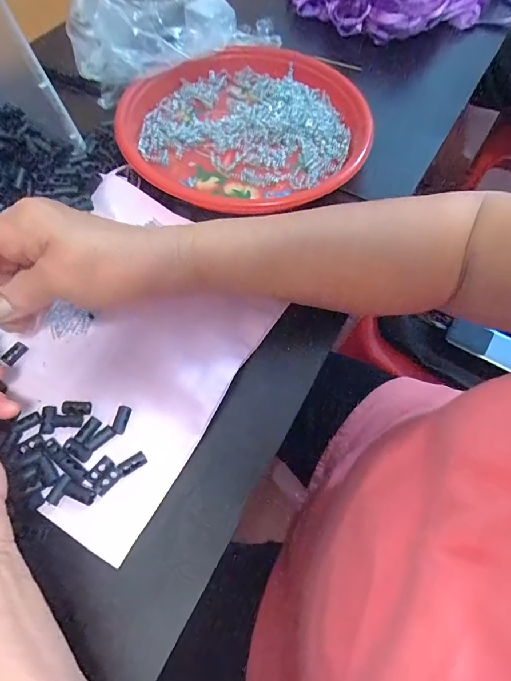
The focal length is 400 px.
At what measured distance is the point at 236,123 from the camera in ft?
1.32

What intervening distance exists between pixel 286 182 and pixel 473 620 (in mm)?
341

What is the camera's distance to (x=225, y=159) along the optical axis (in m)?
0.39

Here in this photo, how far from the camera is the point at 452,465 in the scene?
238mm

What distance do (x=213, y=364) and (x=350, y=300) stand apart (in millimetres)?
112

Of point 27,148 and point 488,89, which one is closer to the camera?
point 27,148

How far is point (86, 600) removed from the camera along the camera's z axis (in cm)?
23.1

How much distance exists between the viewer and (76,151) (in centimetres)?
38.5

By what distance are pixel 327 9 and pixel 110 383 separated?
0.52 metres

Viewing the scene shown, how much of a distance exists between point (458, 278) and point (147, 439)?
24.6 cm

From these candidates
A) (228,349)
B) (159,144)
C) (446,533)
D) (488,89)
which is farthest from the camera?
(488,89)

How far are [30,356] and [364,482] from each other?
27.3 cm

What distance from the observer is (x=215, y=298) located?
28.1cm

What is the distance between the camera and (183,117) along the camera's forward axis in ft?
1.35

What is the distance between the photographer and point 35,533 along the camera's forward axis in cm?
24.5

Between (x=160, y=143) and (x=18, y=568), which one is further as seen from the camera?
(x=160, y=143)

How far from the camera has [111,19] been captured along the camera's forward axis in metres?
0.38

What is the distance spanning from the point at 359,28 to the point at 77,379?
20.39 inches

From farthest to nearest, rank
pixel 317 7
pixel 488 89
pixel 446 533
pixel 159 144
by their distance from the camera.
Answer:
pixel 488 89 → pixel 317 7 → pixel 159 144 → pixel 446 533

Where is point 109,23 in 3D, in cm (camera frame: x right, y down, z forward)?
(-13.8, -29.9, 38.2)

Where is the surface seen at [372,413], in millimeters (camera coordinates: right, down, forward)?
(136, 85, 470)

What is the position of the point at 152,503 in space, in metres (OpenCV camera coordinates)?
(-0.066, 0.104, 0.258)
